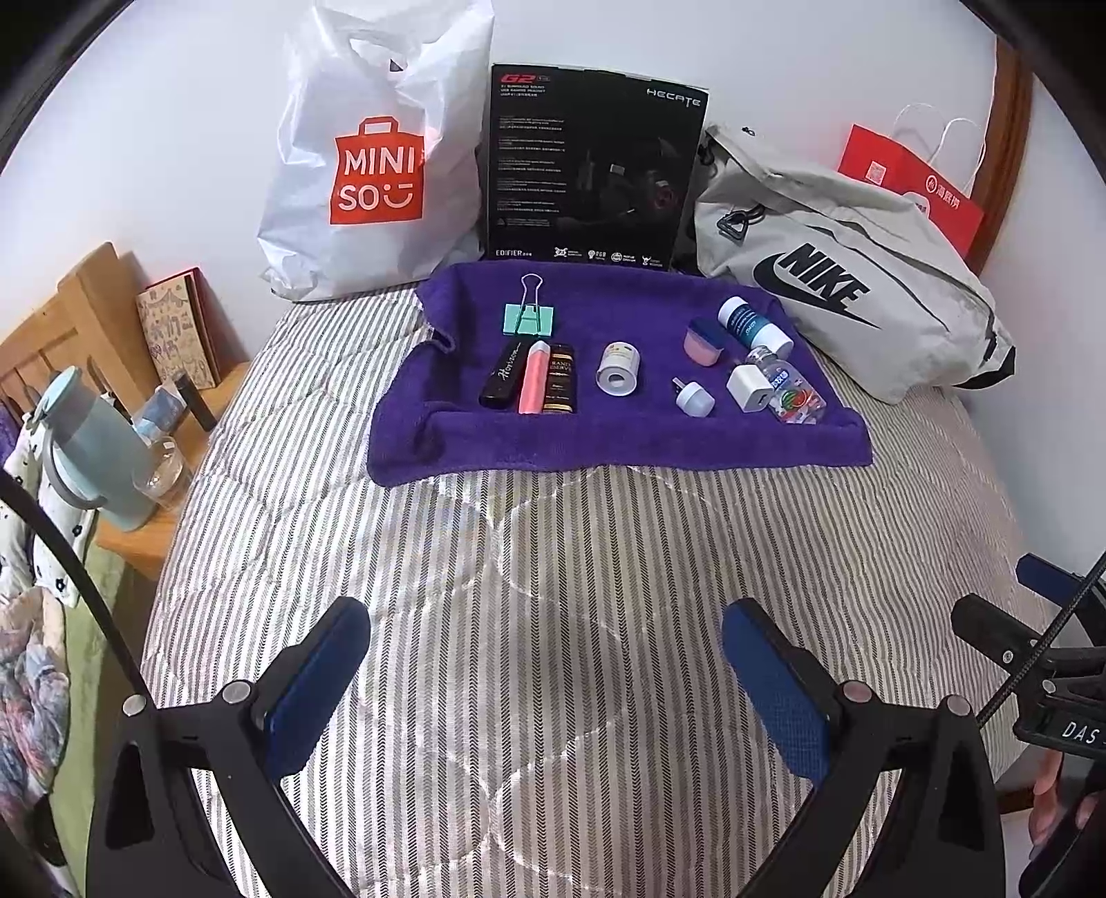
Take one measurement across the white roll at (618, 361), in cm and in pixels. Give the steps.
Real span ≈ 4.1 cm
Endpoints: (614, 396), (621, 342)
Apparent span = √((621 − 614)² + (396 − 342)²) = 54 px
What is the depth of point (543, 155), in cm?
32.8
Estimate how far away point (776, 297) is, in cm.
36.9
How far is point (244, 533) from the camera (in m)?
0.234
